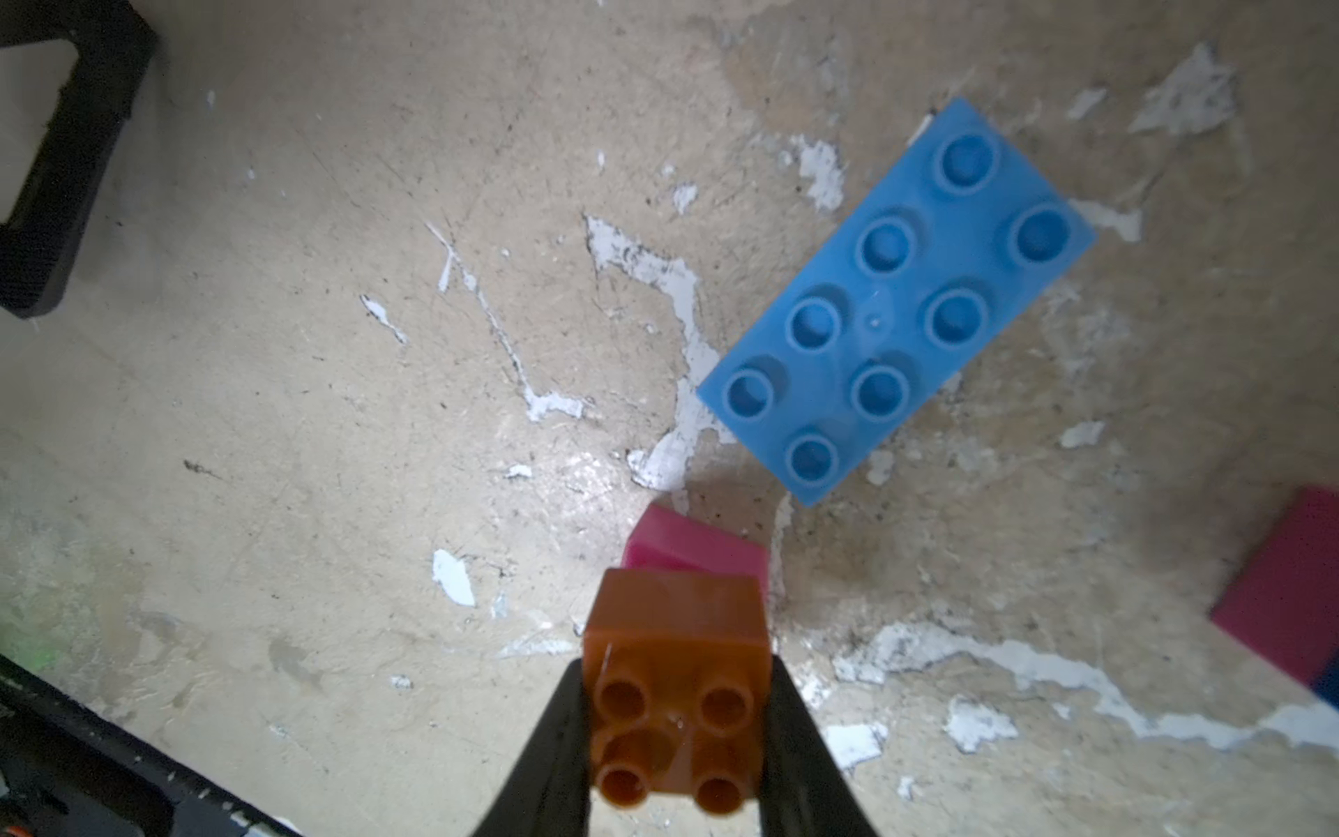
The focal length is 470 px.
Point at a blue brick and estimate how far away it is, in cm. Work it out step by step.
Pixel: (964, 234)
Edges: (827, 241), (953, 371)
Size in pixels = sqrt((953 - 827)**2 + (371 - 241)**2) = 181 px
Real size ~ 3.1 cm
Distance from the camera = focal length * real size / size in pixels = 470 * 3.1 / 181 = 8.0 cm
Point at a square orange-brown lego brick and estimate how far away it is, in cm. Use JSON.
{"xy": [676, 646], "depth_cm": 7.8}
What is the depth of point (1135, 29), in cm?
8.4
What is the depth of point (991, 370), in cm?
9.9
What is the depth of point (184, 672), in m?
0.17
